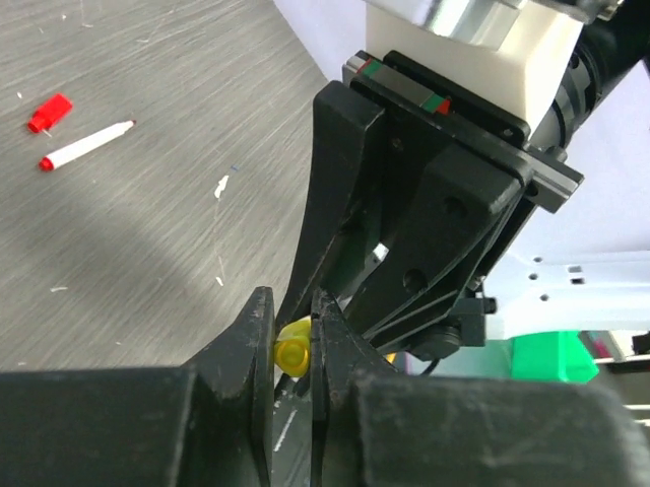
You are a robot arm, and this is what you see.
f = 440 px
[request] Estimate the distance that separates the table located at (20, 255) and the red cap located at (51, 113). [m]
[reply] ~0.101 meters
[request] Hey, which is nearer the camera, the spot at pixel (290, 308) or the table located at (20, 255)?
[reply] the spot at pixel (290, 308)
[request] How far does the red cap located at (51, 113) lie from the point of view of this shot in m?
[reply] ~0.286 meters
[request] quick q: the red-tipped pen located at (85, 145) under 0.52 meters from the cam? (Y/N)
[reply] Y
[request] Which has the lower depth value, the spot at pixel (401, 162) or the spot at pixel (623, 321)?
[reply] the spot at pixel (401, 162)
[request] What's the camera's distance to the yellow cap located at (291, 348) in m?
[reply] ~0.129 meters
